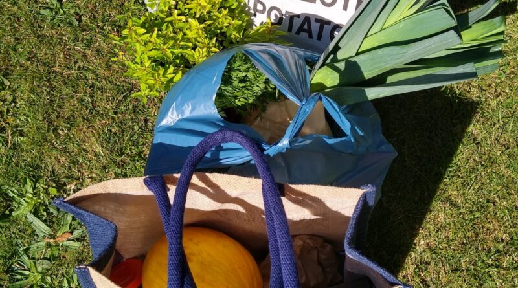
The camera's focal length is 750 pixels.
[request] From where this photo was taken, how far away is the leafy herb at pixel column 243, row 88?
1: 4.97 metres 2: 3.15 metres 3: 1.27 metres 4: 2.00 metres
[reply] 3
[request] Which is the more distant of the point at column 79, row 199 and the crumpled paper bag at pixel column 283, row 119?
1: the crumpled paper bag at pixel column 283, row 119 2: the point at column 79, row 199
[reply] 1
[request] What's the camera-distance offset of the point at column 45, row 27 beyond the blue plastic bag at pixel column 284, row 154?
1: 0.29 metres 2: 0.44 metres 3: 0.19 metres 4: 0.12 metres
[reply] 2
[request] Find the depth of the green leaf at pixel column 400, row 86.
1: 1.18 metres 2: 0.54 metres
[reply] 1
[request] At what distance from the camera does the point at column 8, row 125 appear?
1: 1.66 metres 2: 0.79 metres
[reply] 1
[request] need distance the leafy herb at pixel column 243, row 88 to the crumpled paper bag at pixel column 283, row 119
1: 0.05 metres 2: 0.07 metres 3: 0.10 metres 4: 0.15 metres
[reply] 3
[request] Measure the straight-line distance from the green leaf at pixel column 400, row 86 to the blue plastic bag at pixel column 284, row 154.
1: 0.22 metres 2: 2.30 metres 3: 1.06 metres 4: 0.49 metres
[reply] 1
